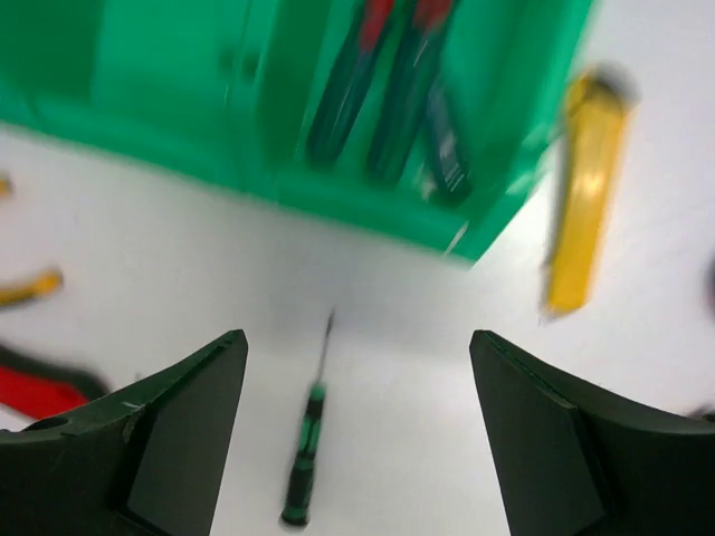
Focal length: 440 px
For this image, determine the depth of the yellow knife at pixel (x=581, y=190).
[1] 11 centimetres
[2] 23 centimetres
[2] 23 centimetres
For this image, determine the depth of the point at (x=293, y=41).
[1] 19 centimetres
[2] 37 centimetres
[1] 19 centimetres
For this image, determine the depth of the point at (x=313, y=142).
[1] 12 centimetres
[2] 23 centimetres
[2] 23 centimetres
For this image, determine the depth of the point at (x=251, y=334).
[1] 50 centimetres
[2] 27 centimetres
[2] 27 centimetres
For this image, determine the depth of the point at (x=325, y=219).
[1] 10 centimetres
[2] 22 centimetres
[3] 5 centimetres
[4] 47 centimetres
[2] 22 centimetres
For this image, determine the depth of the point at (x=257, y=96).
[1] 17 centimetres
[2] 34 centimetres
[1] 17 centimetres
49 centimetres: is the point at (x=91, y=266) farther than that from the camera?
[1] No
[2] Yes
[1] No
